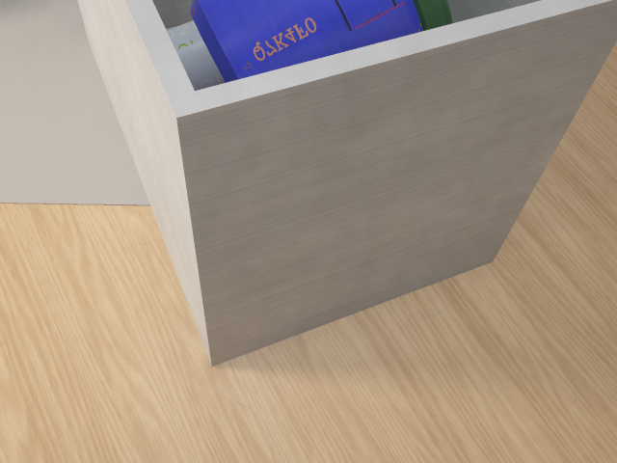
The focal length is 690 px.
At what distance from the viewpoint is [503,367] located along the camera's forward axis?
16.95 inches

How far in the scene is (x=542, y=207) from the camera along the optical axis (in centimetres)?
50.0

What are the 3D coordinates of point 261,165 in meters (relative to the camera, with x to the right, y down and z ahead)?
(-0.018, -0.026, 0.274)

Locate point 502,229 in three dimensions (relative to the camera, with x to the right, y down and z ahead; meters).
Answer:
(0.120, -0.001, 0.431)

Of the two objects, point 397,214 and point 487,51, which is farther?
point 397,214

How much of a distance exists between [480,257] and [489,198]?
0.253 feet

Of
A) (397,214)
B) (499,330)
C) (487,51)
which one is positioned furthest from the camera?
(499,330)

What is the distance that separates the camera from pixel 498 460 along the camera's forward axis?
1.308 ft

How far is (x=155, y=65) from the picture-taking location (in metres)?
0.246

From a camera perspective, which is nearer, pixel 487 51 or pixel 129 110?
pixel 487 51

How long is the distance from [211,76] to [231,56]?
9.4 cm

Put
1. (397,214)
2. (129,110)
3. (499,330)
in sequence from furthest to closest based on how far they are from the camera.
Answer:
(499,330), (129,110), (397,214)

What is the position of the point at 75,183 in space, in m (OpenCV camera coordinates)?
(-0.162, -0.033, 0.484)

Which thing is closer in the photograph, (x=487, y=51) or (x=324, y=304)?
(x=487, y=51)

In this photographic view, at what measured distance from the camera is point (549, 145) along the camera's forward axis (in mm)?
364

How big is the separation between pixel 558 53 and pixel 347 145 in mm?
100

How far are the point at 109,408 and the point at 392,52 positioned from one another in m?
0.265

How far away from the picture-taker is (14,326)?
1.394 feet

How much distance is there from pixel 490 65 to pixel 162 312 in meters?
0.255

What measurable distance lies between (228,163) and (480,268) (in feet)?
0.839

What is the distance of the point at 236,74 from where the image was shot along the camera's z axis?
307 millimetres

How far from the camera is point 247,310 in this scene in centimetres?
37.4

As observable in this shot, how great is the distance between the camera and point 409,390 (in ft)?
1.373
